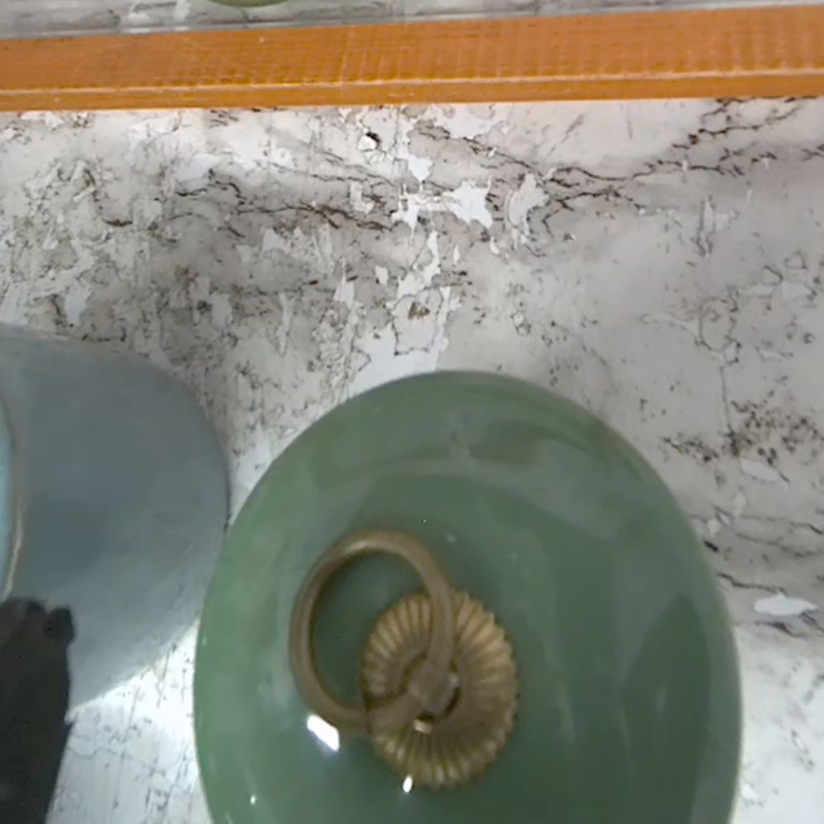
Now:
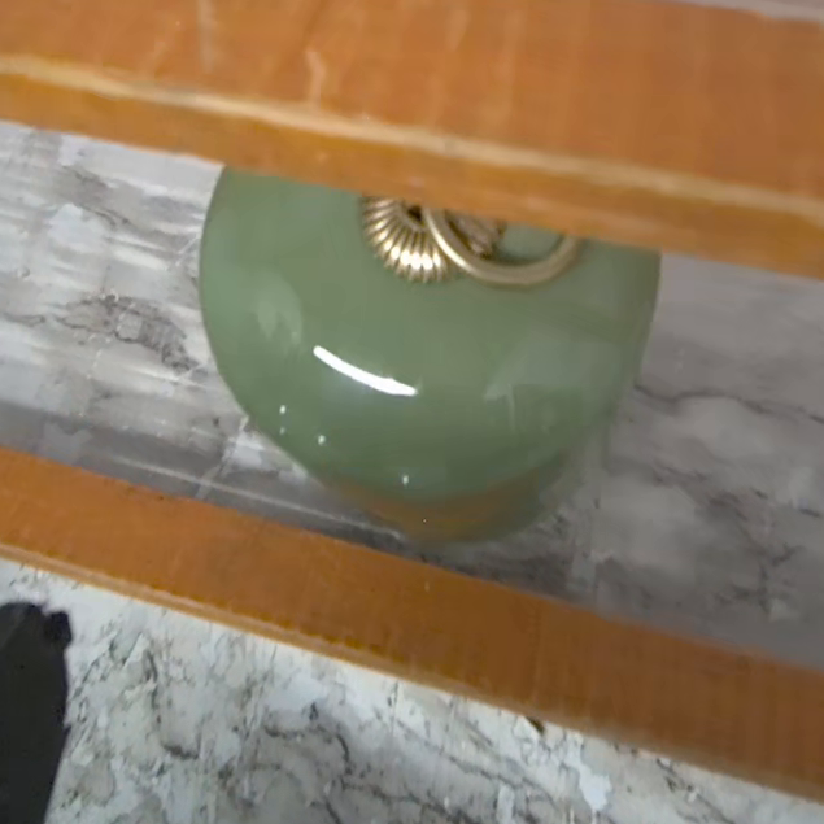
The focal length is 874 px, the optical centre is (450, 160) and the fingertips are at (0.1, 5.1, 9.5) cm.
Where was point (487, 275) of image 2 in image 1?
out of view
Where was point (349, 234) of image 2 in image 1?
out of view
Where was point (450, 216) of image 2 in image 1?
out of view
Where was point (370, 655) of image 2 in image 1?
[222, 87]
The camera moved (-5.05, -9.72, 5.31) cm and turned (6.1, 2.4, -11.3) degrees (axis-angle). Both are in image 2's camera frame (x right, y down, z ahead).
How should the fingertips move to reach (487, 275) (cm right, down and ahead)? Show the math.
In image 1: out of view, so can't triangulate
Estimated depth ≈ 12.0 cm
Right of the camera = (x - centre x) · depth / focal length = (487 - 450) · 12.0 / 874 = 0.5 cm
Down from the camera = (y - centre y) · depth / focal length = (275 - 160) · 12.0 / 874 = 1.6 cm
Offset = (right, down, depth) - fingertips = (0.5, 1.6, 12.0) - (0.1, 5.1, 9.5) = (0.4, -3.5, 2.5) cm
If I closed now, would that point be between the fingertips? no
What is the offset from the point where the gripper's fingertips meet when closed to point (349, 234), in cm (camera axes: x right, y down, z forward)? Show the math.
In image 1: out of view, so can't triangulate
Estimated depth ≈ 12.7 cm
Right of the camera = (x - centre x) · depth / focal length = (349 - 450) · 12.7 / 874 = -1.5 cm
Down from the camera = (y - centre y) · depth / focal length = (234 - 160) · 12.7 / 874 = 1.1 cm
Offset = (right, down, depth) - fingertips = (-1.5, 1.1, 12.7) - (0.1, 5.1, 9.5) = (-1.6, -4.0, 3.2) cm
If I closed now, would that point be between the fingertips? no
